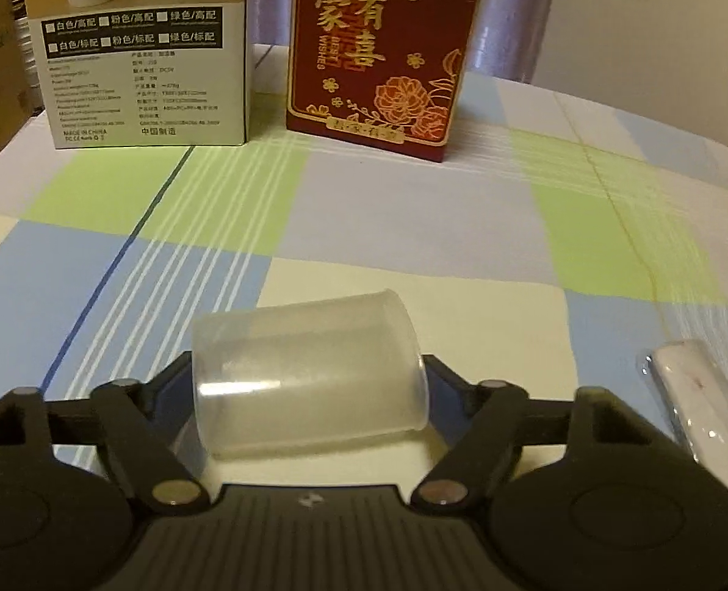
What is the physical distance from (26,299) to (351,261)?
0.503 ft

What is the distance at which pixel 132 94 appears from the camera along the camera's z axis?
21.8 cm

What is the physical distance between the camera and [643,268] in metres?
0.24

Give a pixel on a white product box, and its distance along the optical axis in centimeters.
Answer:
[135, 14], 18.3 centimeters

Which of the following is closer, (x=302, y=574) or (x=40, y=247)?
(x=302, y=574)

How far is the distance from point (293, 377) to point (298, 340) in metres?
0.01

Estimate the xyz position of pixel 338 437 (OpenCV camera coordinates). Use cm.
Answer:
(-0.7, 4.3, 13.4)

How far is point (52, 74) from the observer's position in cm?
19.6

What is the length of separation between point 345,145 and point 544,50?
1074 millimetres

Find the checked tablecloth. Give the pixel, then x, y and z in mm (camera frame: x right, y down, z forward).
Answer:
(380, 227), at (9, -34, 230)

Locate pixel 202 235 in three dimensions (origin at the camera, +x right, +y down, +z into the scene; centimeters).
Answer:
(-7.7, -2.9, 20.8)

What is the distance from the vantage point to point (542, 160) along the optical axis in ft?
1.00

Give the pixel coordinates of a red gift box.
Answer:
(380,21)

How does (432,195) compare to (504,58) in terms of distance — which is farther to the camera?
(504,58)

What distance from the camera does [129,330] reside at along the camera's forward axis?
0.546ft

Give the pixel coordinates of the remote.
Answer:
(697, 399)

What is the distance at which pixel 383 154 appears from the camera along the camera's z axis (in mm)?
275

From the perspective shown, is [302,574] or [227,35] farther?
[227,35]

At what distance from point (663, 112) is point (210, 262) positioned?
0.76 metres

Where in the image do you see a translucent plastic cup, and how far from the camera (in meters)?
[307,381], 0.130 meters

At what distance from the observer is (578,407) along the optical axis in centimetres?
9.0

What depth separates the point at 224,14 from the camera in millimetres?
196
